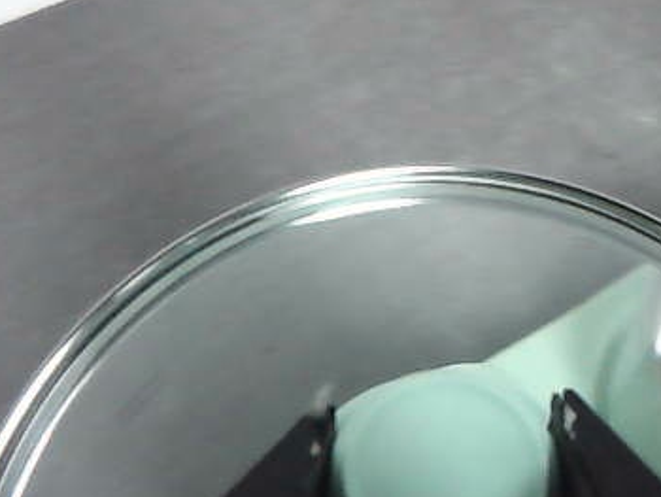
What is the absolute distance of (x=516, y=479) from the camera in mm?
103

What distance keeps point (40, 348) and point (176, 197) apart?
0.344ft

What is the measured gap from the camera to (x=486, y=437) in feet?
0.349

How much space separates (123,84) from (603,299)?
428 millimetres

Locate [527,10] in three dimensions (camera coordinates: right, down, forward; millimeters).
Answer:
(130, -158, 552)

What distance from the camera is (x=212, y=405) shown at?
15.6 centimetres

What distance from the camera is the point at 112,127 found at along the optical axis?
518 mm

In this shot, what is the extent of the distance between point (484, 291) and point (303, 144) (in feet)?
1.141

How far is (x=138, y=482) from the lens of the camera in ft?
0.494

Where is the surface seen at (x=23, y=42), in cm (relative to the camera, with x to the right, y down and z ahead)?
(-18.8, -12.8, 56.0)

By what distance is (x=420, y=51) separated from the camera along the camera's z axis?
538mm

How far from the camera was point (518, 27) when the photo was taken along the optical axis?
1.785 feet

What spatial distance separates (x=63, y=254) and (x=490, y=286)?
1.152 feet

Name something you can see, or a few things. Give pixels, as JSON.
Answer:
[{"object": "see-through lid", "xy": [395, 392]}]

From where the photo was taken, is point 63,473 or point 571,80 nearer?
point 63,473

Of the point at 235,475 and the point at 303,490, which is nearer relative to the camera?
the point at 303,490

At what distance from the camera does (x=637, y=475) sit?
0.303 feet

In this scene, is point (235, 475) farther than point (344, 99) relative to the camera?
No
